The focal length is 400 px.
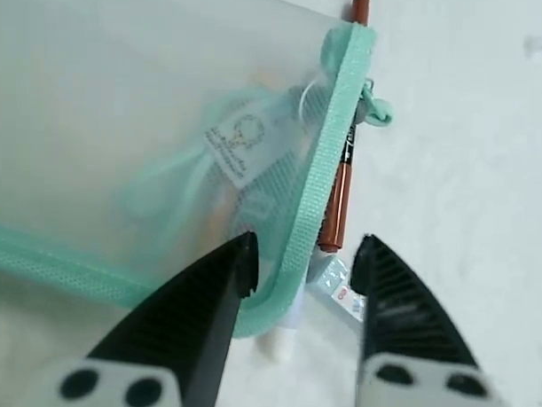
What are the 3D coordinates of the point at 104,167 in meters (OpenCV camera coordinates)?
(-0.072, -0.016, 0.174)

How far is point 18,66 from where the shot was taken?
0.583ft

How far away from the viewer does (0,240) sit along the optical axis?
0.140 m

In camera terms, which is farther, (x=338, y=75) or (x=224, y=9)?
(x=224, y=9)

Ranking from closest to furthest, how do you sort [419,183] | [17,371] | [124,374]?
[124,374] → [17,371] → [419,183]

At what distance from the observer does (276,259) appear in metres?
0.144

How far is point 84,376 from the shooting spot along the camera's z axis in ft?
0.246

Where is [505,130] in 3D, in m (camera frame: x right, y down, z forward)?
(0.135, -0.042, 0.229)

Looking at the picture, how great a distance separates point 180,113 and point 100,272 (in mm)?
81

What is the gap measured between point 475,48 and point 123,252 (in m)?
0.229

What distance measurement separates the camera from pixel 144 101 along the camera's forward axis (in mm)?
186

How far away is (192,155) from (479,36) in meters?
0.192

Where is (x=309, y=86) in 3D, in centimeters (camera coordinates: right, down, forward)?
(2.0, -6.1, 20.6)

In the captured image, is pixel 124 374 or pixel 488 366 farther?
pixel 488 366

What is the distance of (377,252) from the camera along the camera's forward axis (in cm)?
12.3

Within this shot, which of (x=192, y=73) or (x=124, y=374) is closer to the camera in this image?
(x=124, y=374)

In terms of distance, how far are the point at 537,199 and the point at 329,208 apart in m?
0.127

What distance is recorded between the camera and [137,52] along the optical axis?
191 mm

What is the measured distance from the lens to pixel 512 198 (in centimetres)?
21.8

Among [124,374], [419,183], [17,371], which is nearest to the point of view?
[124,374]

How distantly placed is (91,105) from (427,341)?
164 millimetres

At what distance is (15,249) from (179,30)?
0.409 ft

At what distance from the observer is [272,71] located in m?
0.204
